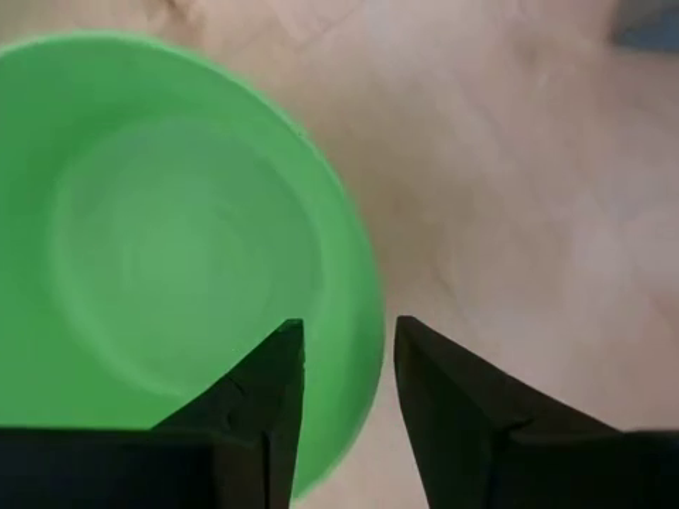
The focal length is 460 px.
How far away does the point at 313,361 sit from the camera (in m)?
0.132

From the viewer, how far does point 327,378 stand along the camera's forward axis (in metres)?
0.125

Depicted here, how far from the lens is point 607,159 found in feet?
0.383

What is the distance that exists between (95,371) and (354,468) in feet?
0.286

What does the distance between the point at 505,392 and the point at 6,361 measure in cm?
12.6

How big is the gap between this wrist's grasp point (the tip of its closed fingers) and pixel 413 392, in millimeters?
24

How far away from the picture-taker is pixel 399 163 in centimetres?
12.3

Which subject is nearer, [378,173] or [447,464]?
[447,464]

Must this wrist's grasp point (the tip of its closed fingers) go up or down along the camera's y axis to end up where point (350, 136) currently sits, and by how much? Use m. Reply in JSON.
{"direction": "up", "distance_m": 0.051}

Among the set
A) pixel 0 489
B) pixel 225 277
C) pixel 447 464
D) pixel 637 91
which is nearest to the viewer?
pixel 0 489

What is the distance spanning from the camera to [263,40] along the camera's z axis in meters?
0.120

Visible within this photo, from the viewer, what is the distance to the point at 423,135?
120mm

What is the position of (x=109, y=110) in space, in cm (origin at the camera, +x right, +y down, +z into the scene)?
(-6.0, -3.8, 11.5)

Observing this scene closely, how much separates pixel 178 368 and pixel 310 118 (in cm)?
8.9

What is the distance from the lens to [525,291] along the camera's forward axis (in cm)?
12.7

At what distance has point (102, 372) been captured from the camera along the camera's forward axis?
0.451 feet

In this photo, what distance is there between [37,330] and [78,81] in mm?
74

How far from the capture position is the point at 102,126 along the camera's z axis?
119 millimetres

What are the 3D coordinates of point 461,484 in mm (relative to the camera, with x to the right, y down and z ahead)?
(19, 35, 72)

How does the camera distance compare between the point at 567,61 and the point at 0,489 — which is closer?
the point at 0,489

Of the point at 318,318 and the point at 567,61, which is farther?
the point at 318,318

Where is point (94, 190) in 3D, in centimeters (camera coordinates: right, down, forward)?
(-7.3, -1.9, 13.0)

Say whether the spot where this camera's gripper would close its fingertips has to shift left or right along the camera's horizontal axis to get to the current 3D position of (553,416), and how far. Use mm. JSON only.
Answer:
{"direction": "right", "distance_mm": 27}

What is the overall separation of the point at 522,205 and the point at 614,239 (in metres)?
0.024

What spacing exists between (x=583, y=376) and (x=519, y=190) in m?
0.055

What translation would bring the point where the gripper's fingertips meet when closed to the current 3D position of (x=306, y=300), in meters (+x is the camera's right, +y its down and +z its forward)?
(-0.012, -0.006, 0.027)

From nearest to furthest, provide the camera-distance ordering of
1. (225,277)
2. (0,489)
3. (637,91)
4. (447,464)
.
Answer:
1. (0,489)
2. (447,464)
3. (637,91)
4. (225,277)
